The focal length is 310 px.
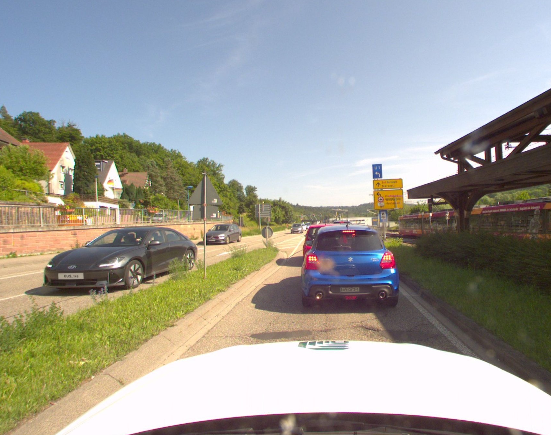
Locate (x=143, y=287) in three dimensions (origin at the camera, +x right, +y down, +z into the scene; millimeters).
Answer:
(-3073, 1680, 8051)

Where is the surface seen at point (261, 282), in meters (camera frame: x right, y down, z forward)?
(-0.30, 1.68, 8.28)

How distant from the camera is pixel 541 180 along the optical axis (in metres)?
8.95

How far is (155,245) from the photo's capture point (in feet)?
29.9

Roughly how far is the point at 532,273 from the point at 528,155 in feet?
8.86

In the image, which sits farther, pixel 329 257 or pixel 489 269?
pixel 489 269

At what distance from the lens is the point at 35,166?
1187 inches

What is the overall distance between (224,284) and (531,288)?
20.1 feet

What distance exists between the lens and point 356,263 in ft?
16.9

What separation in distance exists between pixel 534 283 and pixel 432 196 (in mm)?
9336

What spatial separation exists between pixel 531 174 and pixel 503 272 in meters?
2.99

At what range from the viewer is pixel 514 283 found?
576 centimetres

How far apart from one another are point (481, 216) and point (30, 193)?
3815cm

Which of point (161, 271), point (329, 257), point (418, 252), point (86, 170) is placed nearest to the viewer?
point (329, 257)

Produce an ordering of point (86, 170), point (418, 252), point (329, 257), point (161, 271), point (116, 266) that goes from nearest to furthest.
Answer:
point (329, 257) → point (116, 266) → point (161, 271) → point (418, 252) → point (86, 170)

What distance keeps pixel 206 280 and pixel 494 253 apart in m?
6.57

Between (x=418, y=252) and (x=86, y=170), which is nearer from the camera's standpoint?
(x=418, y=252)

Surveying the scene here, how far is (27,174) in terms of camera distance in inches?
1171

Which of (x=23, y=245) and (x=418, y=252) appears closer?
(x=418, y=252)

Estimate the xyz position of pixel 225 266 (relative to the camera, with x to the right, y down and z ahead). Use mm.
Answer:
(-1467, 1504, 9934)

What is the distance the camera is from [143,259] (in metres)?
8.52

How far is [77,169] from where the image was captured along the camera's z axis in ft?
186

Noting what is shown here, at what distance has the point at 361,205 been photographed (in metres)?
18.8
